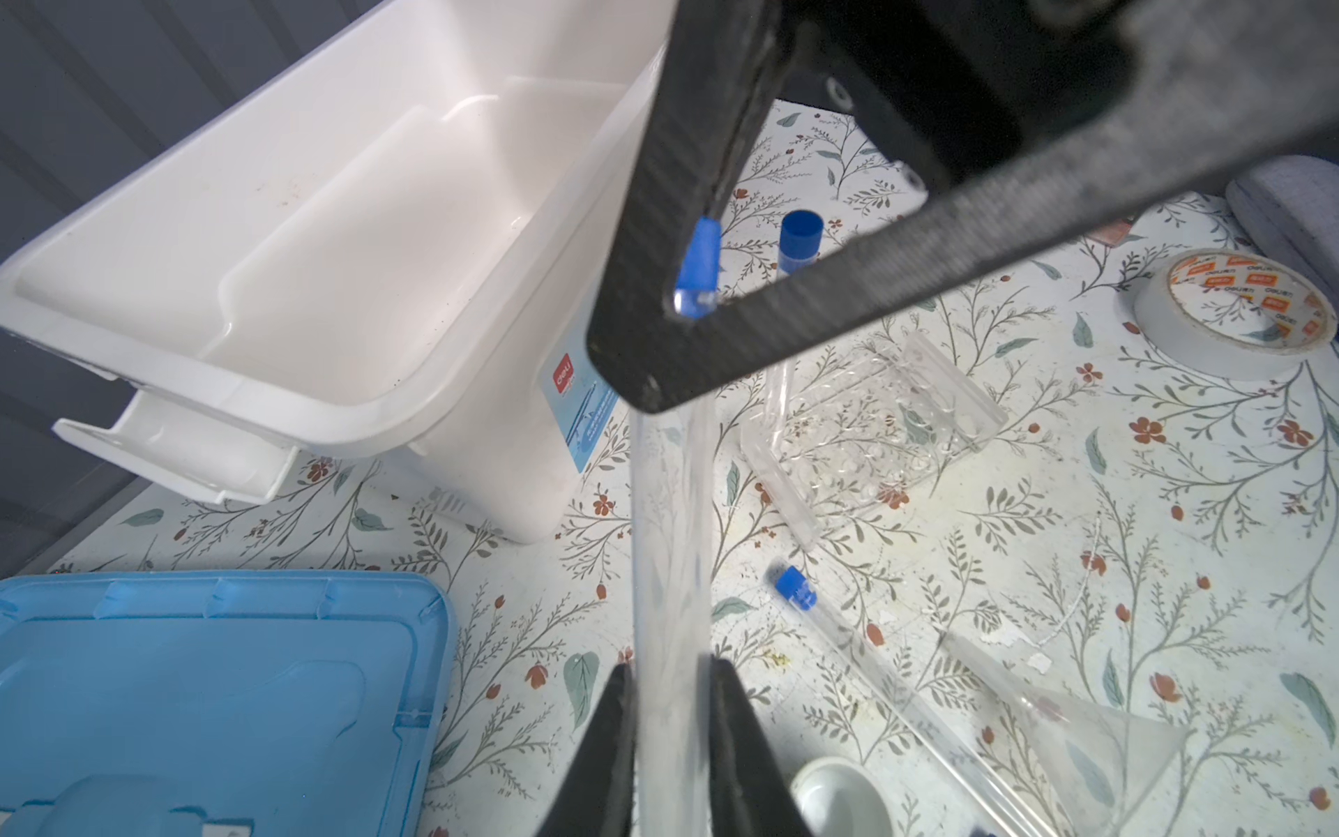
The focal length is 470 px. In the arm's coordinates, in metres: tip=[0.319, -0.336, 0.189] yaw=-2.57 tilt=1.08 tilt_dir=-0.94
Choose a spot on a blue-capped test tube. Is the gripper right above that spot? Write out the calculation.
Blue-capped test tube: pixel (670, 522)
Spot straight below the gripper: (666, 691)
Offset right in the picture ≈ 0.004 m
Offset up in the picture ≈ 0.023 m
Picture right, in the arm's axes = (cos(yaw), sin(yaw)) = (cos(-2.57), sin(-2.57)) = (-0.841, -0.541)
Picture up, in the arm's axes = (-sin(yaw), cos(yaw)) = (0.541, -0.841)
Move = offset right * picture right + offset up * picture up = 0.004 * (-0.841, -0.541) + 0.023 * (0.541, -0.841) = (0.009, -0.022) m
Target = tip + move = (0.319, -0.336) + (0.009, -0.022) = (0.328, -0.358) m
Distance to move = sqrt(0.009^2 + (-0.022)^2) = 0.024 m
Lined up (within 0.02 m)? 0.024 >= 0.02, so no
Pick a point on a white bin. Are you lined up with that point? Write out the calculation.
White bin: pixel (363, 405)
Spot straight below the gripper: (666, 691)
Offset right in the picture ≈ -0.090 m
Offset up in the picture ≈ 0.072 m
Picture right, in the arm's axes = (cos(yaw), sin(yaw)) = (cos(-2.57), sin(-2.57)) = (-0.841, -0.541)
Picture up, in the arm's axes = (-sin(yaw), cos(yaw)) = (0.541, -0.841)
Move = offset right * picture right + offset up * picture up = -0.090 * (-0.841, -0.541) + 0.072 * (0.541, -0.841) = (0.115, -0.012) m
Target = tip + move = (0.319, -0.336) + (0.115, -0.012) = (0.434, -0.348) m
Distance to move = sqrt(0.115^2 + (-0.012)^2) = 0.116 m
Lined up (within 0.02 m)? 0.116 >= 0.02, so no
